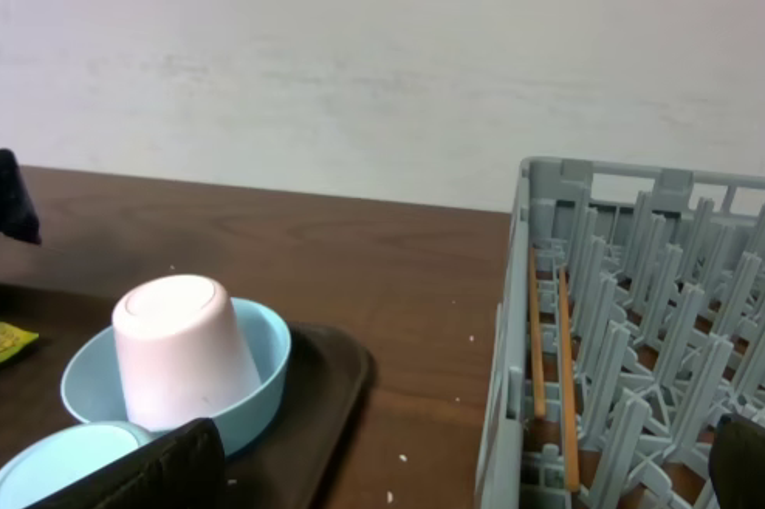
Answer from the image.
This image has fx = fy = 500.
Question: Sideways distance, fingertips to the white cup seen at <189, 376>, in cm?
Answer: About 13.7 cm left, I think.

Question: In the approach direction, what's the distance between the fingertips and the white cup seen at <189, 376>, in cm?
Answer: About 13.9 cm along the axis.

Question: Tell me the along-axis distance from the gripper's tips to the small pale-blue bowl seen at <90, 381>. Use cm.
Answer: 15.4 cm from the fingertips.

Question: Is it a move to the right to line the TCP up with the small pale-blue bowl seen at <90, 381>?
Answer: No

